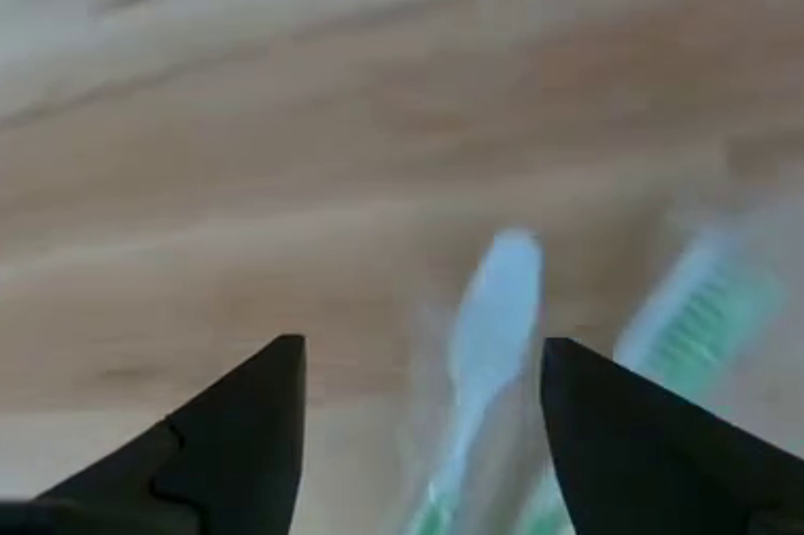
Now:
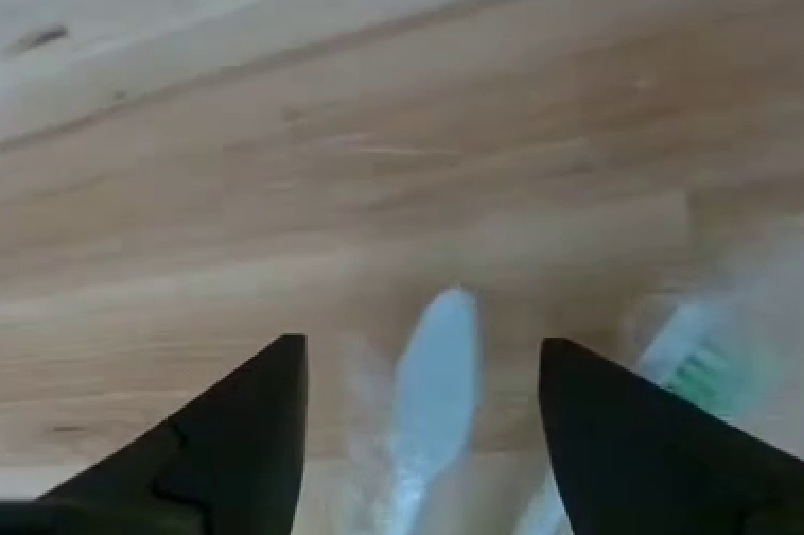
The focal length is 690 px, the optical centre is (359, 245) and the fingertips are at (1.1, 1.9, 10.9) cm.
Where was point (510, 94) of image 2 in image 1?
[555, 57]
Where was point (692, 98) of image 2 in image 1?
[720, 62]
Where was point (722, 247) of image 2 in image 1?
[739, 193]
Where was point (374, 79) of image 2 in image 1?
[434, 41]
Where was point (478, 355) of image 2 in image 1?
[538, 290]
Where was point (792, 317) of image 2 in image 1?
[797, 255]
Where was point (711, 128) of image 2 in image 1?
[737, 88]
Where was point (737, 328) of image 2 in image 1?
[747, 265]
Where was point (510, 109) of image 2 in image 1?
[555, 70]
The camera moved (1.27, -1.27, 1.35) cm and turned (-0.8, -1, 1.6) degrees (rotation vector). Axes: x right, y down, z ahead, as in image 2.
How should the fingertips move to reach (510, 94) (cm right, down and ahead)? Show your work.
Match in image 1: (555, 57)
Lens distortion: small
Corrected for the turn = (555, 57) rotated by (0.8, 1, -1.6) degrees = (563, 40)
Shift in y = 40 − 94 = -54 px
Pixels from centre = 40 − 245 = -205 px
Depth = (focal length × move down − pixels from centre × move ahead) ÷ shift = (690 × (-1.27) − (-205) × 1.35) ÷ (-54) = (-876.3 − (-276.75)) ÷ (-54) = -599.55 ÷ (-54) = 11.1 cm
Right of the camera = (x − centre x) × depth ÷ focal length = (510 − 359) × 11.1 ÷ 690 = 2.4 cm
Down from the camera = (y − centre y) × depth ÷ focal length = (94 − 245) × 11.1 ÷ 690 = -2.4 cm
Offset = (right, down, depth) − fingertips = (2.4, -2.4, 11.1) − (1.1, 1.9, 10.9) = (1.3, -4.3, 0.2) cm
Between the fingers? no
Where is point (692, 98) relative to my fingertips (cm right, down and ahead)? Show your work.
Match in image 1: (720, 62)
Lens distortion: small
Corrected for the turn = (720, 62) rotated by (0.8, 1, -1.6) degrees = (731, 40)
Shift in y = 40 − 98 = -58 px
Pixels from centre = 40 − 245 = -205 px
Depth = (focal length × move down − pixels from centre × move ahead) ÷ shift = (690 × (-1.27) − (-205) × 1.35) ÷ (-58) = (-876.3 − (-276.75)) ÷ (-58) = -599.55 ÷ (-58) = 10.3 cm
Right of the camera = (x − centre x) × depth ÷ focal length = (692 − 359) × 10.3 ÷ 690 = 5.0 cm
Down from the camera = (y − centre y) × depth ÷ focal length = (98 − 245) × 10.3 ÷ 690 = -2.2 cm
Offset = (right, down, depth) − fingertips = (5.0, -2.2, 10.3) − (1.1, 1.9, 10.9) = (3.9, -4.1, -0.6) cm
Between the fingers? no
